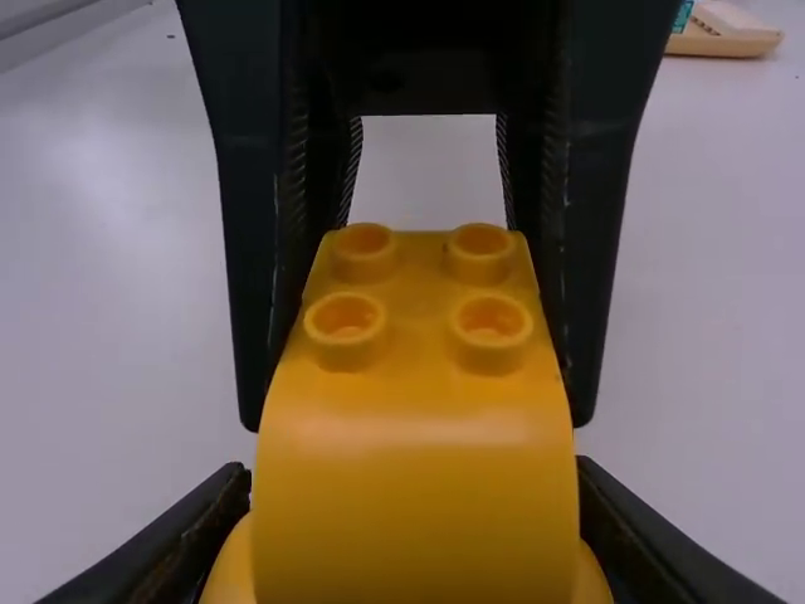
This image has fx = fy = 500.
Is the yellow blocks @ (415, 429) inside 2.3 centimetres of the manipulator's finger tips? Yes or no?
no

